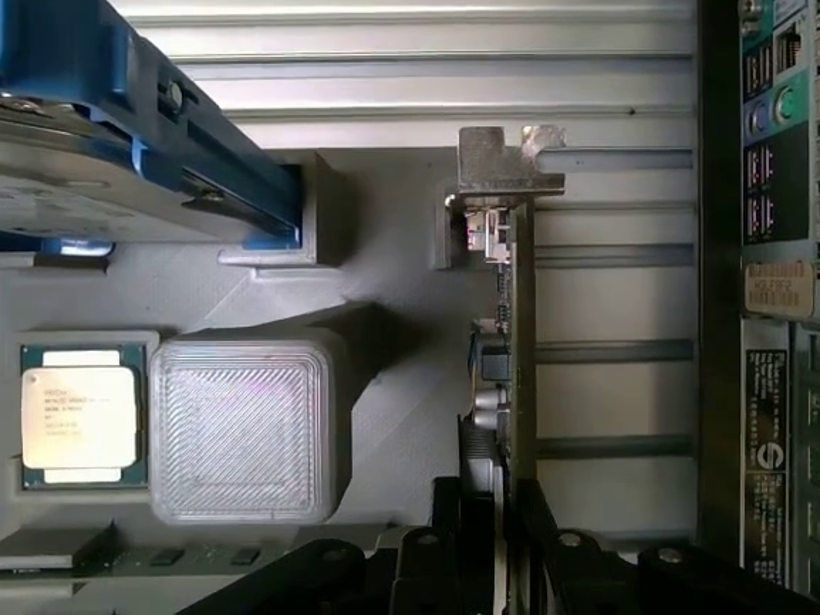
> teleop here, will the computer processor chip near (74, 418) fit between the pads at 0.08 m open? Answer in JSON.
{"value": true}
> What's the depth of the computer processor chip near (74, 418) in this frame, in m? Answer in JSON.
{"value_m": 0.198}
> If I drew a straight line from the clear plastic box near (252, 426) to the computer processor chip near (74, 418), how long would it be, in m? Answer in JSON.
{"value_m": 0.162}
